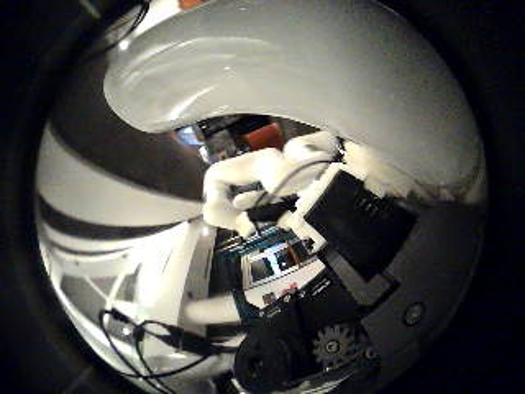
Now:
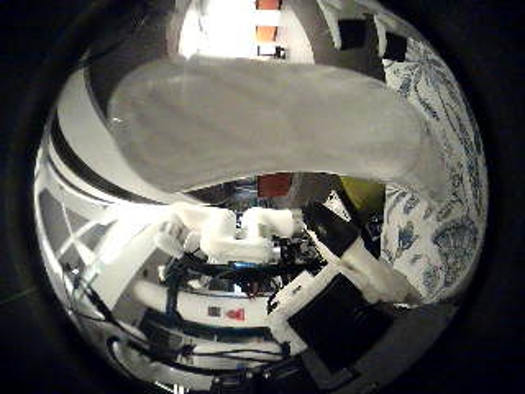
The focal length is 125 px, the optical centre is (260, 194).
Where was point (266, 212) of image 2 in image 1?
[305, 137]
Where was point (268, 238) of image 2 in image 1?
[321, 150]
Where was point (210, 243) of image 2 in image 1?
[280, 170]
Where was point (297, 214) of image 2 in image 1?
[333, 129]
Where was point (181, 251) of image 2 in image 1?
[241, 213]
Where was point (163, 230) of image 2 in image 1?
[211, 197]
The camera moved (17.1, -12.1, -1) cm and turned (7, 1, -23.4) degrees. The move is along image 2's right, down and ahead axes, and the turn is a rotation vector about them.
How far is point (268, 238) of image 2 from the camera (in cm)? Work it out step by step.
Match in image 1: (321, 150)
Lens distortion: too large to triangulate
Estimated depth: about 33.6 cm
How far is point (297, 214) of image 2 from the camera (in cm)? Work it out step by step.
Match in image 1: (333, 129)
Lens distortion: too large to triangulate
Estimated depth: about 37.8 cm
